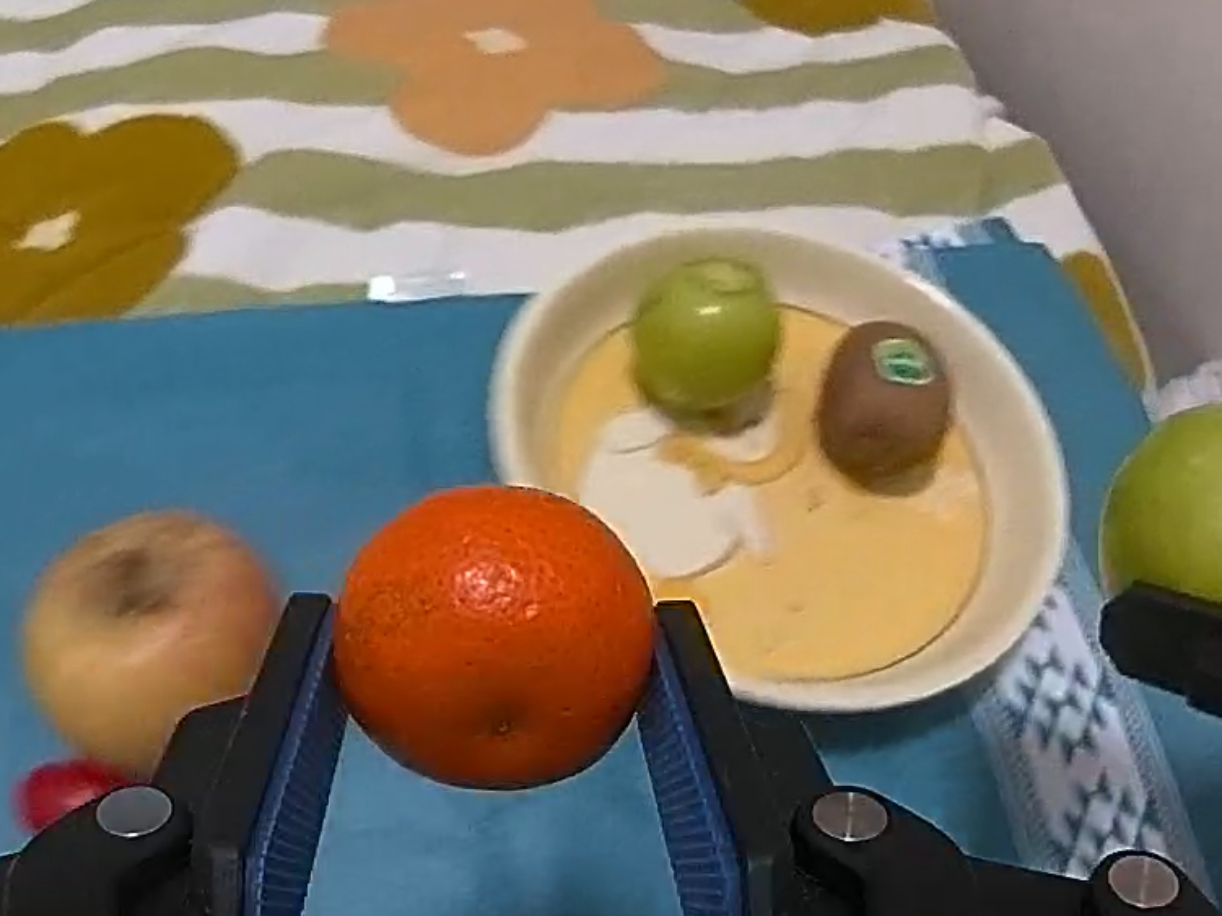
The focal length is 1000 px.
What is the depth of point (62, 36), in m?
0.84
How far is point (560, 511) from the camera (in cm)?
11.3
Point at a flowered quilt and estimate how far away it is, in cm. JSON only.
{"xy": [189, 75], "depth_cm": 78.7}
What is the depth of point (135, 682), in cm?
22.2
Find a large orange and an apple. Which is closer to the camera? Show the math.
Large orange: pixel (497, 619), depth ≈ 10.2 cm
Apple: pixel (153, 619), depth ≈ 22.9 cm
Compare the depths: 10.2 < 22.9
Closer: large orange
